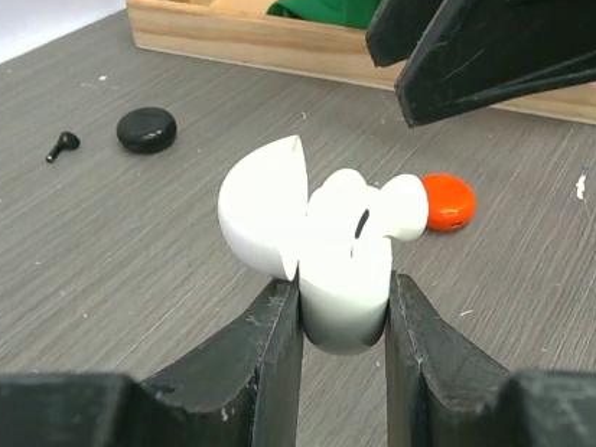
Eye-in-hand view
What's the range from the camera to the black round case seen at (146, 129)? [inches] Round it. 18 in
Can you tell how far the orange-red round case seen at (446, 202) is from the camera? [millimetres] 408 mm
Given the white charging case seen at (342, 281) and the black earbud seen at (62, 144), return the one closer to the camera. the white charging case
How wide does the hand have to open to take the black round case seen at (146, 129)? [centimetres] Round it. 5 cm
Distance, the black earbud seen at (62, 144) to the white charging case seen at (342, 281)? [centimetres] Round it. 43 cm
